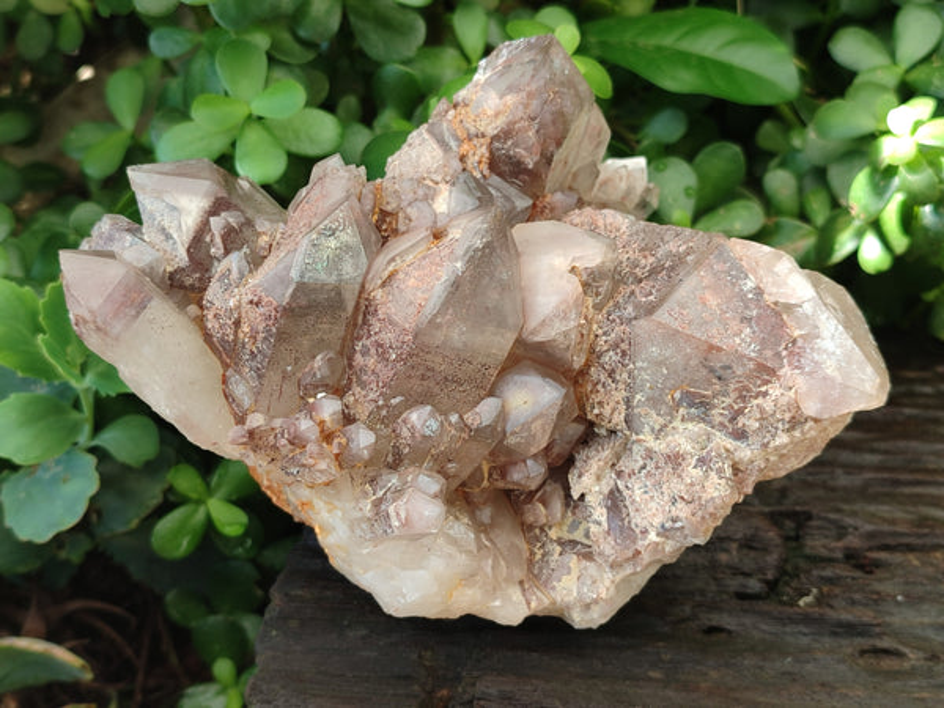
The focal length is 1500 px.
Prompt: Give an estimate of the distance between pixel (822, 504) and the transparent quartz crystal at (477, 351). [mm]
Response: 140mm.

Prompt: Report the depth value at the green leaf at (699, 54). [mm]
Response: 459mm.

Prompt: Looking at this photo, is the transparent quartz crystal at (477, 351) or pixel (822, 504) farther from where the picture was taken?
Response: Pixel (822, 504).

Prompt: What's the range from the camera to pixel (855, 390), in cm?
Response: 36.2cm.

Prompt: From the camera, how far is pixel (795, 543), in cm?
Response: 43.7cm.

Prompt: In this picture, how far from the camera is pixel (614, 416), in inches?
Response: 15.0in.

